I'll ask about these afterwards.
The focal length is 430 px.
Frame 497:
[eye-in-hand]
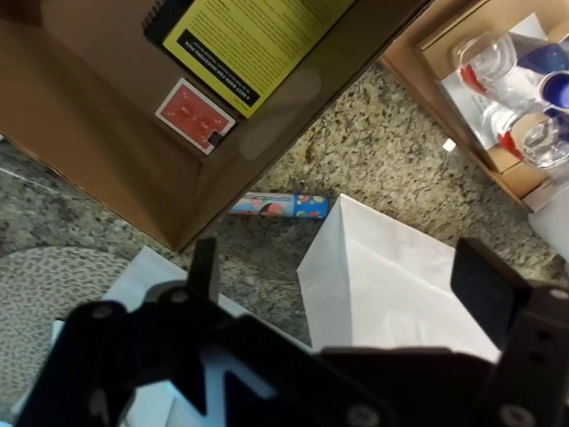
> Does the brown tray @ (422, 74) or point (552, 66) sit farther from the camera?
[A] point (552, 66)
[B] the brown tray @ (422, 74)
B
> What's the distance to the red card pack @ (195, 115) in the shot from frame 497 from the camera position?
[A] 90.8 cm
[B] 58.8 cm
B
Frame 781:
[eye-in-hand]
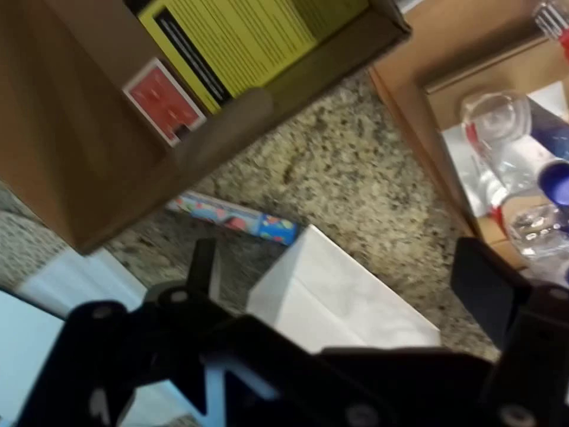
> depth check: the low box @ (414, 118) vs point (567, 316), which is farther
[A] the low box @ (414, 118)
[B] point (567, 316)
A
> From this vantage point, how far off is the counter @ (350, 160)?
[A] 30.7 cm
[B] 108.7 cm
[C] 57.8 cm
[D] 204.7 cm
C
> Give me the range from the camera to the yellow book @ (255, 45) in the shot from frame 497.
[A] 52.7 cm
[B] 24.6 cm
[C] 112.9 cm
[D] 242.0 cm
A
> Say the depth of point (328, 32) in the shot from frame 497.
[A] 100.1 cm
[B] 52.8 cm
B
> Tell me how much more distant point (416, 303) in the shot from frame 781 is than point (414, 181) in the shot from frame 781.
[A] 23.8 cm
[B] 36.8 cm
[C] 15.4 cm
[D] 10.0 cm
D
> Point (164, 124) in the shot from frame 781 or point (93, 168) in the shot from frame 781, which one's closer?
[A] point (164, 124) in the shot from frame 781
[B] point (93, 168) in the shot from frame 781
B
